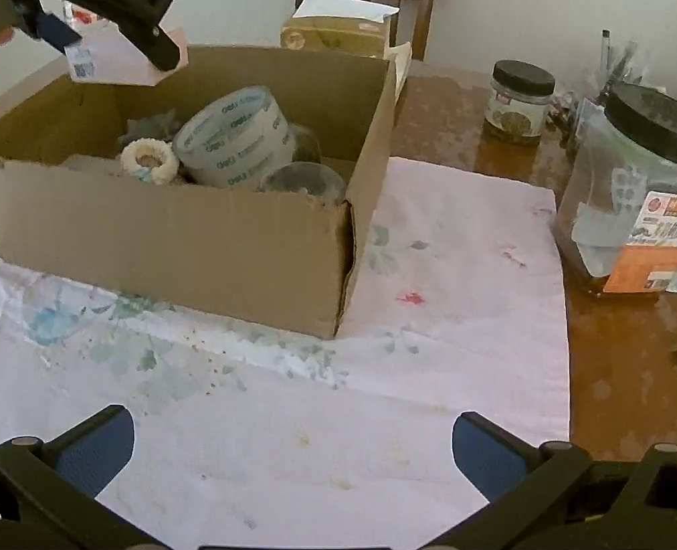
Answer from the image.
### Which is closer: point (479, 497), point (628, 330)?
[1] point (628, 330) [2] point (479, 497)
2

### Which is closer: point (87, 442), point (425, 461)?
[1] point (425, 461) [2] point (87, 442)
2

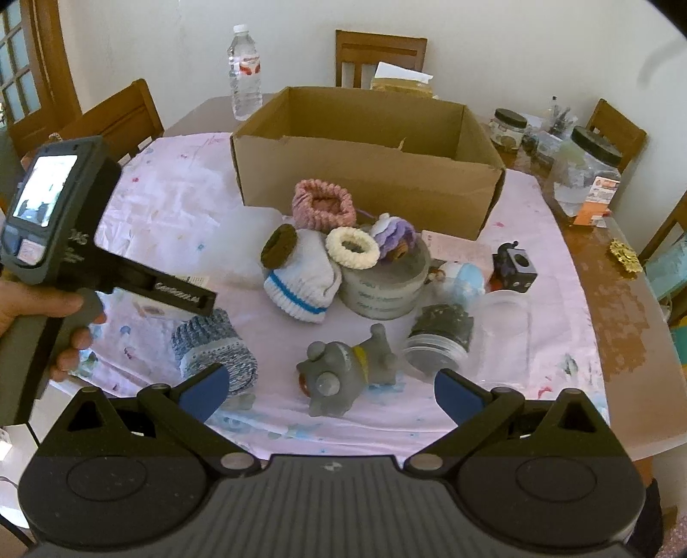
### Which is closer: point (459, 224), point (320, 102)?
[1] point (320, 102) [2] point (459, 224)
2

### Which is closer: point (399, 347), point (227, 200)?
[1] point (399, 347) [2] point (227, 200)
1

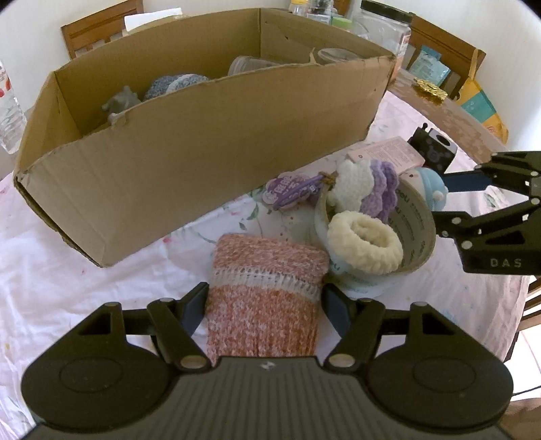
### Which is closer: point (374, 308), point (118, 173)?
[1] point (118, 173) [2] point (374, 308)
2

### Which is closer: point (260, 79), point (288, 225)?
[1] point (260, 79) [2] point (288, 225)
1

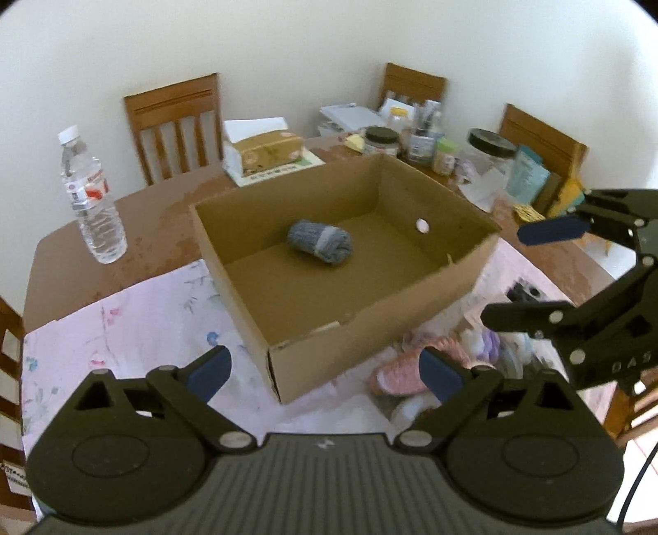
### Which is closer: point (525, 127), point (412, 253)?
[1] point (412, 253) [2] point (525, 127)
1

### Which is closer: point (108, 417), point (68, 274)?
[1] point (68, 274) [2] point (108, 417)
2

